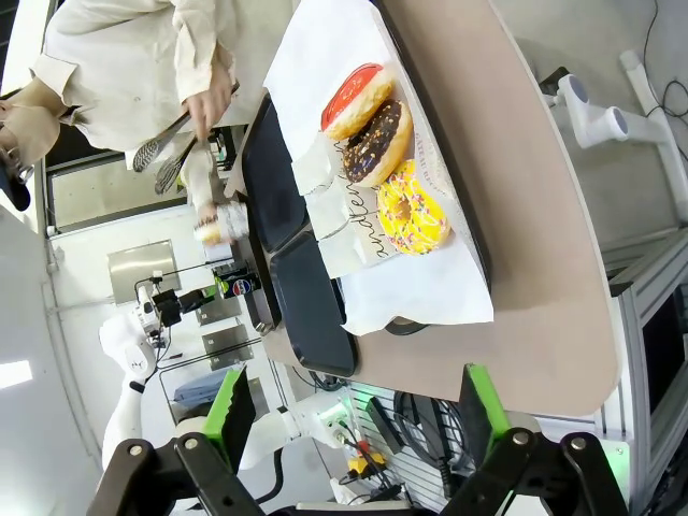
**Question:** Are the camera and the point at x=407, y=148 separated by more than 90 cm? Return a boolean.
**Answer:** False

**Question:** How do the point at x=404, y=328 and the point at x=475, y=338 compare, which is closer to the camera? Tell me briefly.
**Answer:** The point at x=475, y=338.

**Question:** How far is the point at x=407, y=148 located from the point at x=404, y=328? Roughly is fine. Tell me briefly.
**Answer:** approx 22 cm

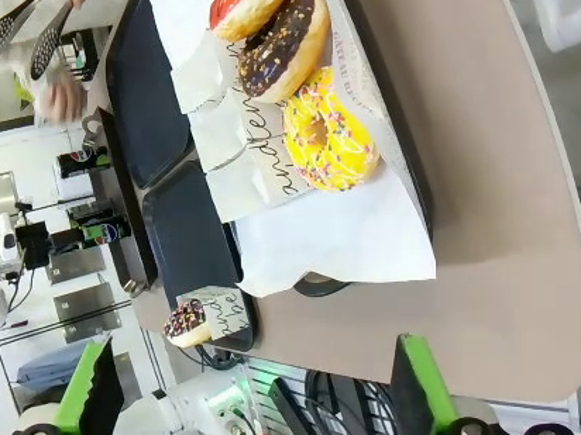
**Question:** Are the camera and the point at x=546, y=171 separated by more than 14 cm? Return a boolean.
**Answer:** True

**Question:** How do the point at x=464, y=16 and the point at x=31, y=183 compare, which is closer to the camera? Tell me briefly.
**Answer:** The point at x=464, y=16.

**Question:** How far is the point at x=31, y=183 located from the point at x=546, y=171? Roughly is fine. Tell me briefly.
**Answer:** approx 345 cm

